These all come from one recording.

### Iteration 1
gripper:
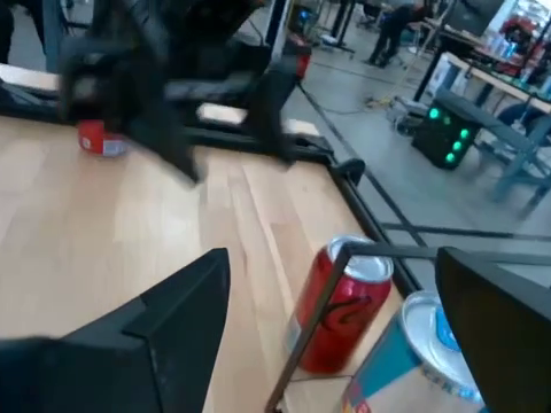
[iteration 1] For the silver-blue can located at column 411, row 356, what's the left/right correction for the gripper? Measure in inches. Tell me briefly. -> 1.6 in right or so.

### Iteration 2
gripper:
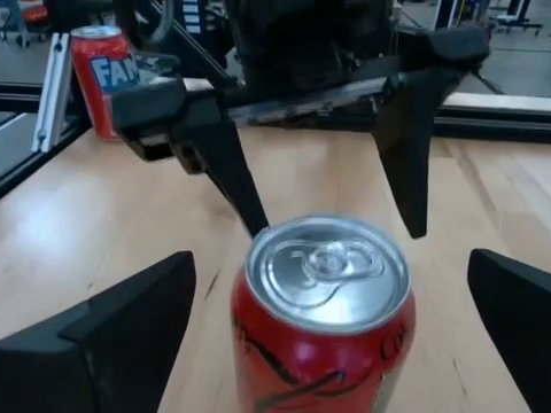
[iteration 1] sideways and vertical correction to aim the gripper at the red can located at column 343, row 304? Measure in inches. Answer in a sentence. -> It needs 1.0 in right and 4.3 in down.
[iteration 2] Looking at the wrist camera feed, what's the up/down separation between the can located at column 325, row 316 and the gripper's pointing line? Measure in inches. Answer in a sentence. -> That's 0.4 in down, gripper frame.
